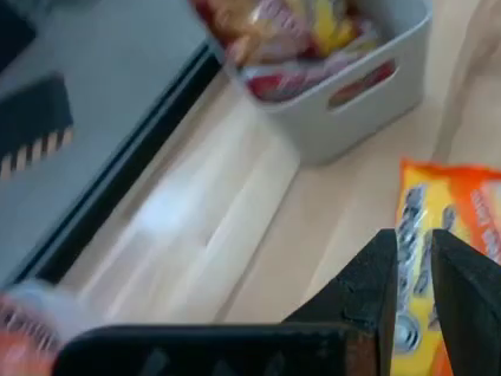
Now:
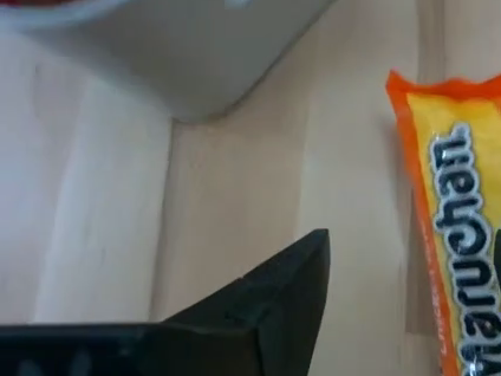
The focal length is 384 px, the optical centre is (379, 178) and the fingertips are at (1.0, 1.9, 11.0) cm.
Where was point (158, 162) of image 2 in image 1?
[285, 185]
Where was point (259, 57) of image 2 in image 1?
[345, 139]
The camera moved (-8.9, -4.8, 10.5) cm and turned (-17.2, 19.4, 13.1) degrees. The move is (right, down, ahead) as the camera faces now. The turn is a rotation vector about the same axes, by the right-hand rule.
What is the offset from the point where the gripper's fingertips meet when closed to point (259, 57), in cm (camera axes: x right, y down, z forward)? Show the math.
Match in image 1: (345, 139)
Lens distortion: small
With the camera's turn undone = (345, 139) rotated by (17.2, -19.4, -13.1) degrees = (171, 32)
Disparity in x = 171 - 259 = -88 px
Pixels from centre = 171 - 379 = -208 px
Depth = (focal length * move right - pixels from centre * move ahead) / disparity = (384 * (-8.9) - (-208) * 10.5) / (-88) = (-3417.6 - (-2184)) / (-88) = -1233.6 / (-88) = 14.0 cm
Right of the camera = (x - centre x) * depth / focal length = (259 - 379) * 14.0 / 384 = -4.4 cm
Down from the camera = (y - centre y) * depth / focal length = (57 - 178) * 14.0 / 384 = -4.4 cm
Offset = (right, down, depth) - fingertips = (-4.4, -4.4, 14.0) - (1.0, 1.9, 11.0) = (-5.4, -6.3, 3.0) cm
Between the fingers? no
